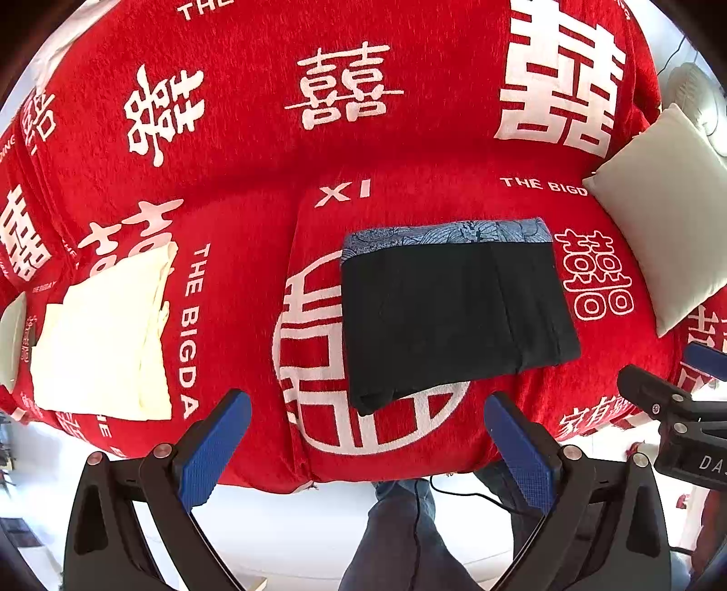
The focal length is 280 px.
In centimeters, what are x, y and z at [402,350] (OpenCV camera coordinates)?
(3.6, 4.1, 27.9)

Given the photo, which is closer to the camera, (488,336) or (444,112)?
(488,336)

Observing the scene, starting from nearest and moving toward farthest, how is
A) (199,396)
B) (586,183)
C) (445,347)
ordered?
(445,347)
(199,396)
(586,183)

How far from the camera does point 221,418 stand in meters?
0.088

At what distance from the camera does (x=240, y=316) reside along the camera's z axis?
1.280 feet

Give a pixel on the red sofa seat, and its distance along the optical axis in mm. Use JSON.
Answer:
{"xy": [395, 436], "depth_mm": 324}

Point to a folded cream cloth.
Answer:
(104, 336)

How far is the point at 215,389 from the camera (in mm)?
346

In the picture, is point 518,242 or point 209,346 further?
point 209,346

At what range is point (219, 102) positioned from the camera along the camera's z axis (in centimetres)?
32.6

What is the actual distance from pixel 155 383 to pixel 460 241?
1.605 ft

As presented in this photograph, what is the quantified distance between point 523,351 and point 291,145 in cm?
46.9

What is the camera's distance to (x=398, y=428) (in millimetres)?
324

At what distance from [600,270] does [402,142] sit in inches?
16.43

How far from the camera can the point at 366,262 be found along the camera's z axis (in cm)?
32.1

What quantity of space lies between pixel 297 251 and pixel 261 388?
227 mm

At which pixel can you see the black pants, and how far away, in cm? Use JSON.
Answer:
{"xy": [449, 318], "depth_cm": 28.6}

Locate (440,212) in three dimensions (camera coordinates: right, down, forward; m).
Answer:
(0.120, -0.158, 0.425)

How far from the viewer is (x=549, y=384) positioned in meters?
0.314

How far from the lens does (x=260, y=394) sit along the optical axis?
1.158ft
